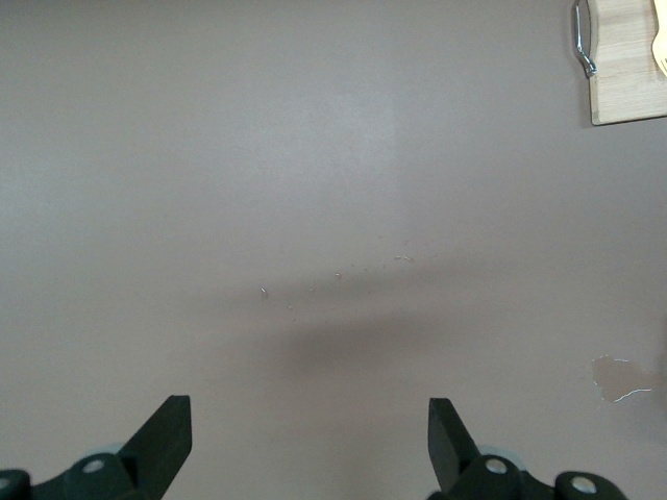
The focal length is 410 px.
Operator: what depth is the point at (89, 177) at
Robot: 53.3 centimeters.
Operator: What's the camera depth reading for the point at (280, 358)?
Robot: 56.6 centimeters.
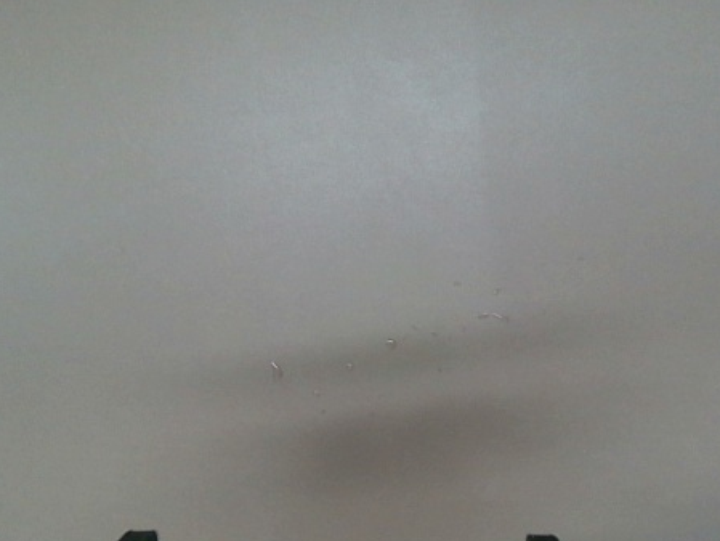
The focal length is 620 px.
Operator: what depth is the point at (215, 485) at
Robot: 55.8 centimeters.
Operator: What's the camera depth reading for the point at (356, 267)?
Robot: 53.4 centimeters.
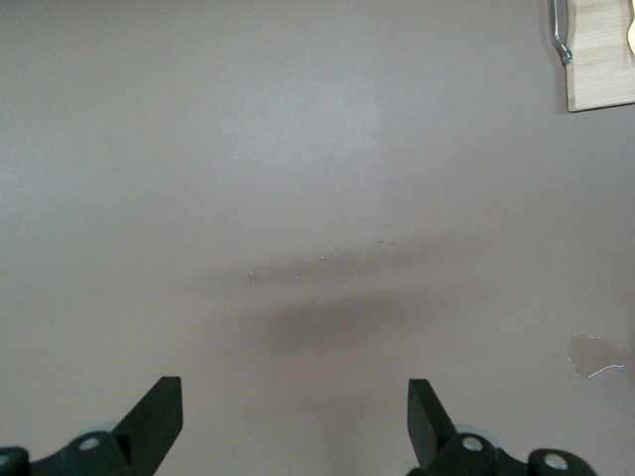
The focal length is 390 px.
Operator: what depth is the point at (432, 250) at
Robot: 53.7 centimeters.
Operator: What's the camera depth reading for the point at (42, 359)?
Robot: 57.2 centimeters.
